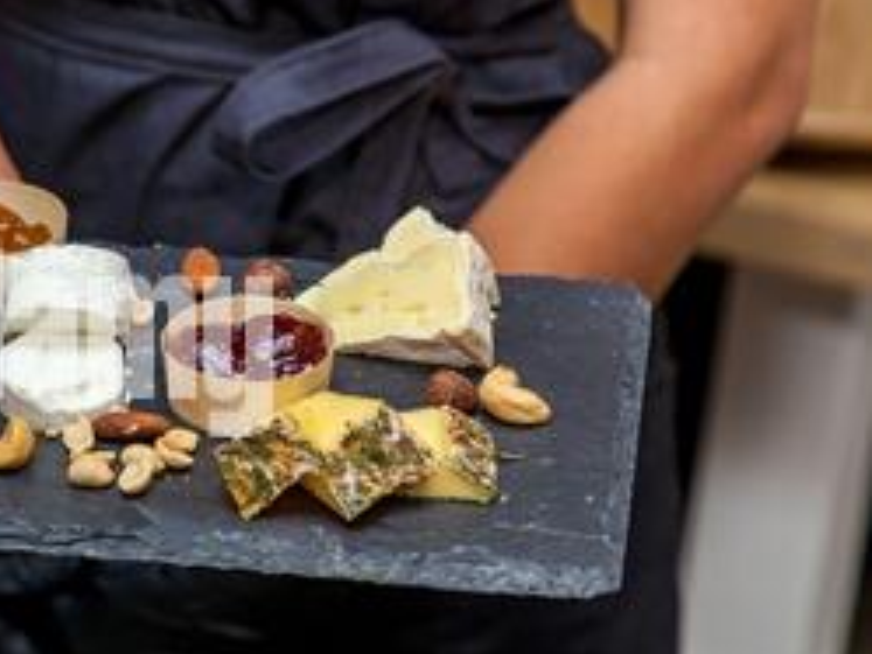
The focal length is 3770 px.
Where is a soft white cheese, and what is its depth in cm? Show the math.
Location: (414, 299)
Opposite edges: (299, 299), (499, 295)
Size in pixels = √((499 − 299)² + (299 − 295)²) = 200 px
Real size ≈ 7.0 cm
Depth = focal length × real size / size in pixels = 3770 × 7.0 / 200 = 131.9 cm
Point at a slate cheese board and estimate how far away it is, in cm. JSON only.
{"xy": [187, 508], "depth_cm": 124.1}
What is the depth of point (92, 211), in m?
1.529
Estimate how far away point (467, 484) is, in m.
1.235
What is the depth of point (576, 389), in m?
1.291
